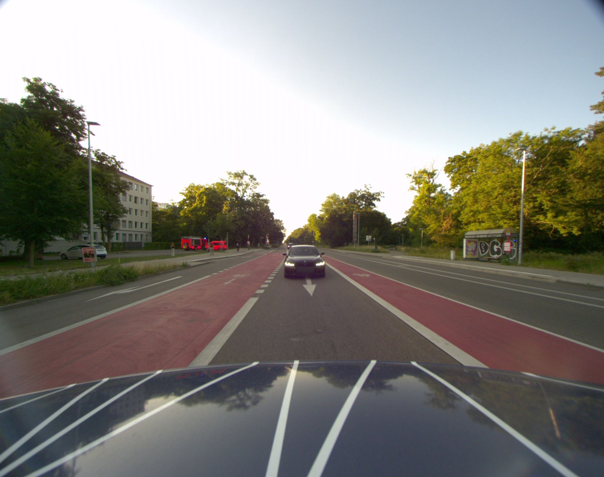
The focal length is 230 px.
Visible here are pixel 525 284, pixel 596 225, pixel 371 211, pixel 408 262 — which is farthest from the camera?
pixel 371 211

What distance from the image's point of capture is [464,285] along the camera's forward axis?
968cm

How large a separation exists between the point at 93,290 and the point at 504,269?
74.1ft

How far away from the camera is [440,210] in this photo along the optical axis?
4031 cm

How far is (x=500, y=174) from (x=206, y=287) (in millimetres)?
40558

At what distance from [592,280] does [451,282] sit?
7209 mm

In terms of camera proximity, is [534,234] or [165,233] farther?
[165,233]

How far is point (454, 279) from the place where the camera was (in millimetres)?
11185

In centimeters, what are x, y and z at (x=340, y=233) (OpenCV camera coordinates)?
(1173, -150, 7082)

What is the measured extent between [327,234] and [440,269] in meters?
57.2

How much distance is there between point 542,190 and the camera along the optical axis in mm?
29287

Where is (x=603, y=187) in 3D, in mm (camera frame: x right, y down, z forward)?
(41944, -7078, 33036)

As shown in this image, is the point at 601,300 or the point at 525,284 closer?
the point at 601,300

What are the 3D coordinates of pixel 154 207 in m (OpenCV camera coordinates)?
(-46.50, -9.65, 70.76)

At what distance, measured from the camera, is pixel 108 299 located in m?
7.23

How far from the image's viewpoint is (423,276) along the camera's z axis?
1176 cm

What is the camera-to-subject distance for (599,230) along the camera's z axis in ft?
100

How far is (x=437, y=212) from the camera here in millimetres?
41088

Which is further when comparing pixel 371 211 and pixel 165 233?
pixel 371 211

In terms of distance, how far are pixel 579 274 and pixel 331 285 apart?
15.7 m

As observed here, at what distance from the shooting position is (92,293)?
8.14 metres

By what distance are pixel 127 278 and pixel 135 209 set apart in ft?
196

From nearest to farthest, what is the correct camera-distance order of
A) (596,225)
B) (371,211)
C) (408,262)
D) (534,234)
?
(408,262) → (596,225) → (534,234) → (371,211)
